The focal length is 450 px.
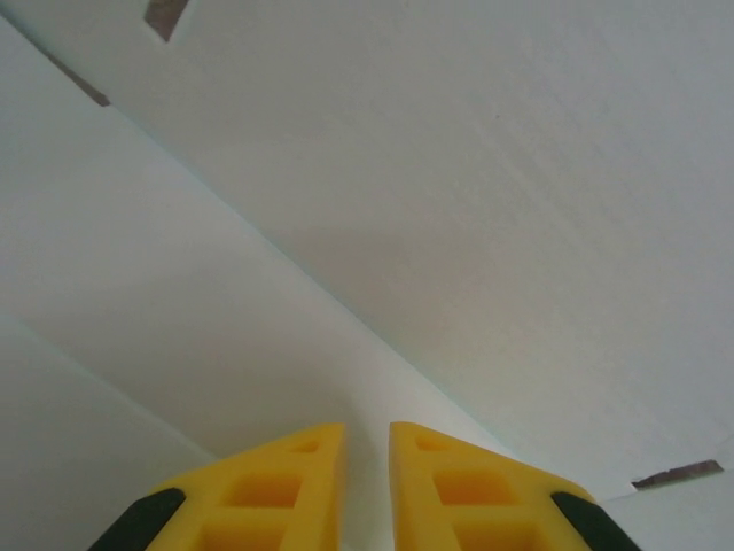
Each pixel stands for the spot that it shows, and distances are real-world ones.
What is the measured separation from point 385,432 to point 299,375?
2.4cm

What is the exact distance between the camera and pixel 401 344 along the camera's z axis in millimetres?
105

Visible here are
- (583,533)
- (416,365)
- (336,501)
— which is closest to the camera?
(583,533)

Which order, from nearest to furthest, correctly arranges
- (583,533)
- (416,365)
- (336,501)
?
(583,533)
(336,501)
(416,365)

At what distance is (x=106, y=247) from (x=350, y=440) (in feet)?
0.207

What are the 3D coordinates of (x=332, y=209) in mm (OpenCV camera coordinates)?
(-6, -13, 91)

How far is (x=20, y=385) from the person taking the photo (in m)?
0.076

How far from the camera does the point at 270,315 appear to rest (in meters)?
0.095

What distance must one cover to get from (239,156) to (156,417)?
52mm

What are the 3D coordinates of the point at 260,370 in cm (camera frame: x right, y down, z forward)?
(-2.0, 1.9, 9.2)

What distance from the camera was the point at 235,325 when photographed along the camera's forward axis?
0.091 m

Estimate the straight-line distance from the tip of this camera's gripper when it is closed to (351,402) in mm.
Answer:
10

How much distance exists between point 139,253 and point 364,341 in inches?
1.99

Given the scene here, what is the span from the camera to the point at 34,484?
74 mm

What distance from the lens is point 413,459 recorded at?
0.239ft

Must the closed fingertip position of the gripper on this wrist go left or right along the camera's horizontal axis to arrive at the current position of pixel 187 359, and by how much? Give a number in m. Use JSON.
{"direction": "left", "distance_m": 0.035}

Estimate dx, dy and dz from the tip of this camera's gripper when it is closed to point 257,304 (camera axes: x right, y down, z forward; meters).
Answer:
(-0.023, -0.029, 0.001)

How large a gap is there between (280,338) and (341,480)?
3.0cm

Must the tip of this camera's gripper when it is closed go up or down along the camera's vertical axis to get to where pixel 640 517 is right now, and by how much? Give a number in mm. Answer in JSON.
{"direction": "down", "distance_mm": 32}

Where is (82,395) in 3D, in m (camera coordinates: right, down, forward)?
(-0.049, 0.021, 0.079)

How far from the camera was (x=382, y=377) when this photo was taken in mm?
104

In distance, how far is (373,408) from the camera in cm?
10.1

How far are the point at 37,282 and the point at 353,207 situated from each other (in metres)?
0.059

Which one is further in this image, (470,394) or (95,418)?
(470,394)

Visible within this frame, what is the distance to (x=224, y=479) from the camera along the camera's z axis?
67 mm

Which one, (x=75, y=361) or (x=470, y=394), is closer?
(x=75, y=361)

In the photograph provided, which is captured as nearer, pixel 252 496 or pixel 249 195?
pixel 252 496
